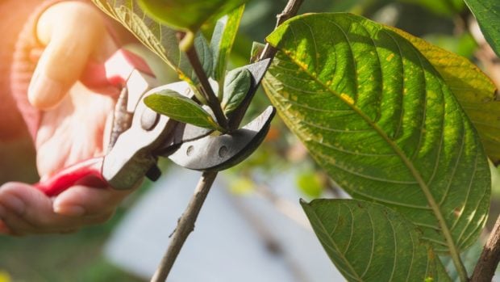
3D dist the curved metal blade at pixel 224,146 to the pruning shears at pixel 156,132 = 9.6 centimeters
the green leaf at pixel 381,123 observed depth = 59.5 centimeters
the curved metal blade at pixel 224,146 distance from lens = 57.8 centimeters
